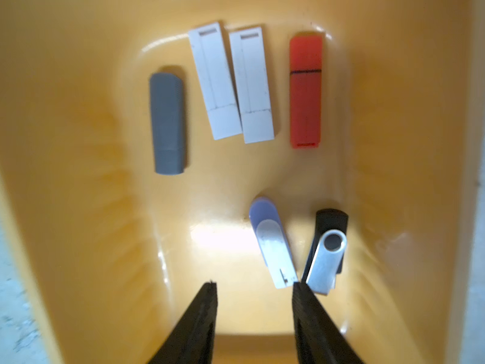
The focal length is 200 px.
Q1. What's the left-right separation from the fingertips to the orange-red drive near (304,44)?
A1. right by 2.9 cm

Q2. In gripper-forward terms, how far away is the orange-red drive from the tips?
A2. 6.0 cm

Q3. vertical distance from gripper axis to the orange-red drive (end-effector frame)?
A3. up by 9.8 cm

